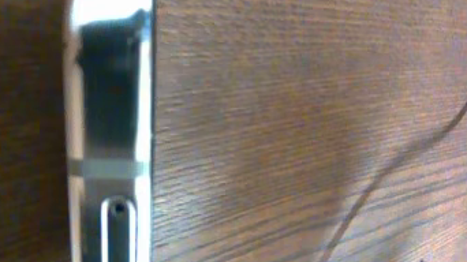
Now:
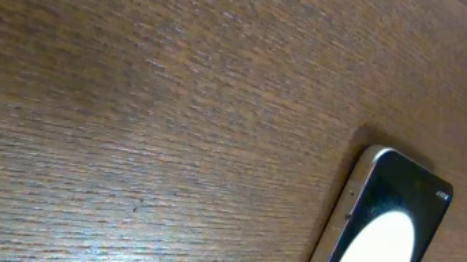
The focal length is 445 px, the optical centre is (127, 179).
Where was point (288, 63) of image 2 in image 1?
out of view
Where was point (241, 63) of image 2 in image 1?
out of view
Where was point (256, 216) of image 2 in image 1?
out of view
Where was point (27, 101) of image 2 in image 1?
out of view
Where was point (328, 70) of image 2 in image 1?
out of view
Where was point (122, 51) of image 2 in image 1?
out of view
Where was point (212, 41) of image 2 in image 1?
out of view
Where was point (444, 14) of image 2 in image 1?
out of view
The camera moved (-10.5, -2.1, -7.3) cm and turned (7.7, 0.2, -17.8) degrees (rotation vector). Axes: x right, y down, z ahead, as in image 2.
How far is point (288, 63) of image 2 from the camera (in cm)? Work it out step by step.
Match in image 1: out of view, so can't triangulate
Depth by eye ~ 13.3 cm
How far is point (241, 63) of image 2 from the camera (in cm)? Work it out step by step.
Match in image 1: out of view, so can't triangulate
Depth by eye ~ 12.4 cm
